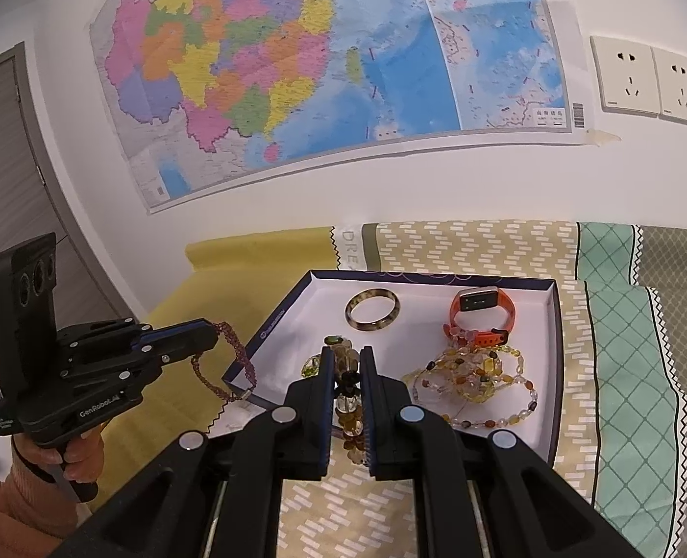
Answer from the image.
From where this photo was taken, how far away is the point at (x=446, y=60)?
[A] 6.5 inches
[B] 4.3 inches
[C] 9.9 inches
C
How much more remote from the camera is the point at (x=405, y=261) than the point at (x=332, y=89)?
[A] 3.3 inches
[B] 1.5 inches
A
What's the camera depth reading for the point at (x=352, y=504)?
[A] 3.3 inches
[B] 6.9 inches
B
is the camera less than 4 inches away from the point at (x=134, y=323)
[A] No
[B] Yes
A
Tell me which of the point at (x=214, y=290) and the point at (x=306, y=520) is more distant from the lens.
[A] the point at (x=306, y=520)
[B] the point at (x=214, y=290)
B
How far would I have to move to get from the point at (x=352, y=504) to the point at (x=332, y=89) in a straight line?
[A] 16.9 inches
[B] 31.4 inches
A
